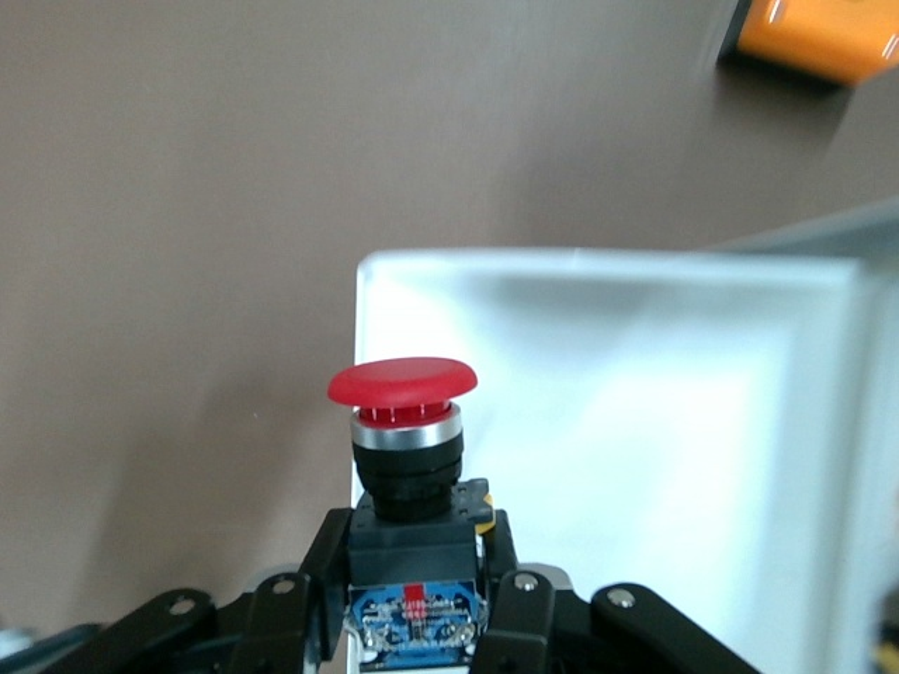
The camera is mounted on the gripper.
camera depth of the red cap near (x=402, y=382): 0.140 m
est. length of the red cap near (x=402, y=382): 0.038 m
